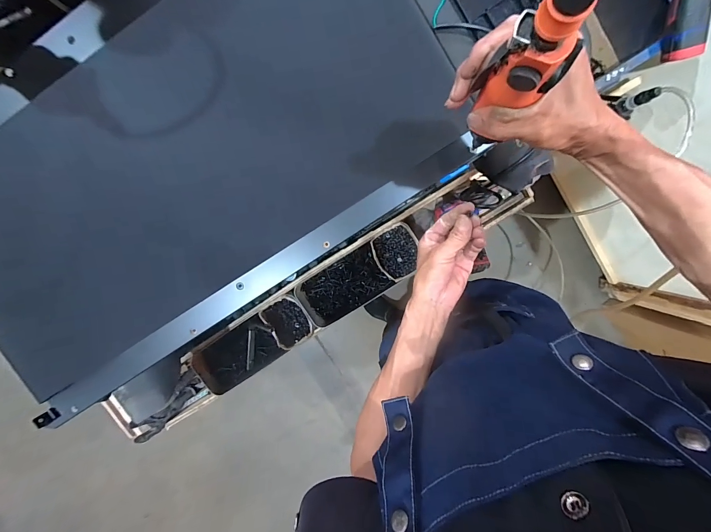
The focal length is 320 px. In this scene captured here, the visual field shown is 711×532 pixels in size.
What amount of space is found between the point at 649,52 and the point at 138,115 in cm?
91.0

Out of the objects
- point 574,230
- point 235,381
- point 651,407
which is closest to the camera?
point 651,407

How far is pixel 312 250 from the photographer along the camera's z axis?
1.655 feet

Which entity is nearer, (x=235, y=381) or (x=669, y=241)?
(x=669, y=241)

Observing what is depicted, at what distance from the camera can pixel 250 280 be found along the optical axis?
504 millimetres

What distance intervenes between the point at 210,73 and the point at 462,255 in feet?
1.63

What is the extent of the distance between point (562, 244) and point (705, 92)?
76.4 cm

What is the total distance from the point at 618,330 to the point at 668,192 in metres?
1.33

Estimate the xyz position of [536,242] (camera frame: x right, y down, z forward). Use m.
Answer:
(0.763, -0.099, 1.358)

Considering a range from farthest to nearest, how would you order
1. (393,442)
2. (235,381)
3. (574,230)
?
(574,230), (235,381), (393,442)

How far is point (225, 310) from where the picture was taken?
51.3 cm

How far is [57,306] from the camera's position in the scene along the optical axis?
18.74 inches

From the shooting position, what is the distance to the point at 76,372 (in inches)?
21.15

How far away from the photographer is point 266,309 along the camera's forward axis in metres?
0.79

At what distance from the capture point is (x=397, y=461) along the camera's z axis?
10.91 inches

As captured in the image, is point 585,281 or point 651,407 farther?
point 585,281

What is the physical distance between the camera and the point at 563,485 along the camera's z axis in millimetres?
197

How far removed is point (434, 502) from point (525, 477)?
7.2cm

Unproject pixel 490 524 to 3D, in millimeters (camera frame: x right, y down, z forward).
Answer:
(87, 166, 206)

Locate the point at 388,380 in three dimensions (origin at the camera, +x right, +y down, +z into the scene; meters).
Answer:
(0.044, 0.155, 0.434)

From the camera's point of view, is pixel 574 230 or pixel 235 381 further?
pixel 574 230

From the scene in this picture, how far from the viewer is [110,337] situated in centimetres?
55.6

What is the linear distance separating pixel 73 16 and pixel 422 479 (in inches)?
29.13
